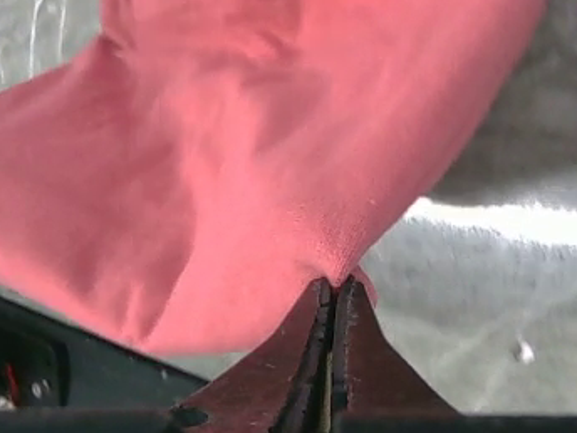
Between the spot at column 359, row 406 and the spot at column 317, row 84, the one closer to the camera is the spot at column 359, row 406.
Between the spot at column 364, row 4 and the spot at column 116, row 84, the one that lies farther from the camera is the spot at column 116, row 84.
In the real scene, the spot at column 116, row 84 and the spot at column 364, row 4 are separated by 0.13 m, point to point.
